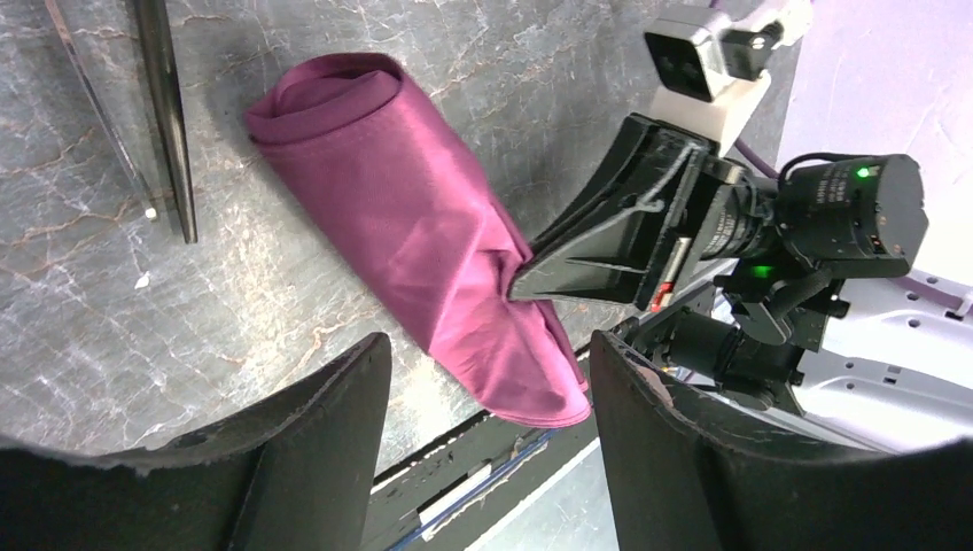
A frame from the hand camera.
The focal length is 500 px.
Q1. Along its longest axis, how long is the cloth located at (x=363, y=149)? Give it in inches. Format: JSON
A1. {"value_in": 9.1}

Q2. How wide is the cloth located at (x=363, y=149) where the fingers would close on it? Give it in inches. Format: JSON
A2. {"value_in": 2.9}

